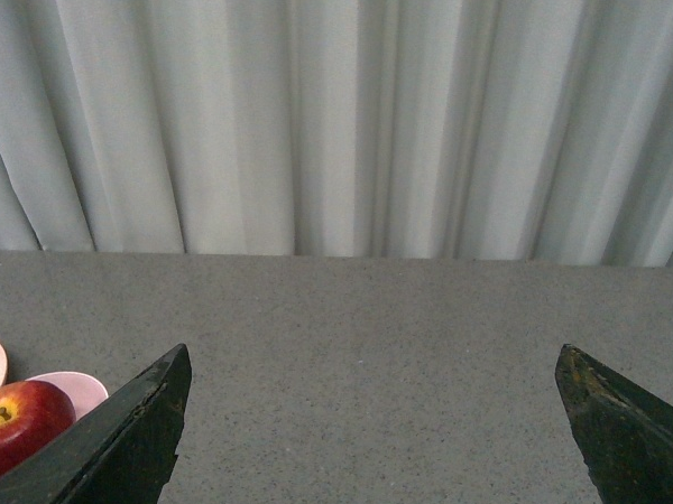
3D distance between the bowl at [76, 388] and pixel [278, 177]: 36.6 centimetres
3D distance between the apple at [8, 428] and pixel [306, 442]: 23.5 centimetres
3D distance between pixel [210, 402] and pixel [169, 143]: 36.9 centimetres
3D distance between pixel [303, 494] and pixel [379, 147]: 46.4 centimetres
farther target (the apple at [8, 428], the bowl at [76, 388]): the bowl
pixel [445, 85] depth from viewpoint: 57.8 centimetres
